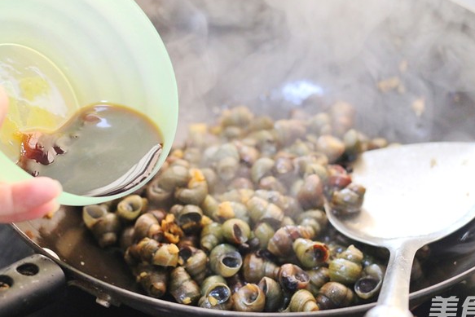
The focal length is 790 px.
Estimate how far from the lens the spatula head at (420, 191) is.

50.0 cm

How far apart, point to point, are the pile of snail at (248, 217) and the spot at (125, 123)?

10.5 cm

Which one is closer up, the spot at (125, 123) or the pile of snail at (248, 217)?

The spot at (125, 123)

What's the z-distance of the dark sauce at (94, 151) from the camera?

41.1 cm

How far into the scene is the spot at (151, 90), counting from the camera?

42.6 cm

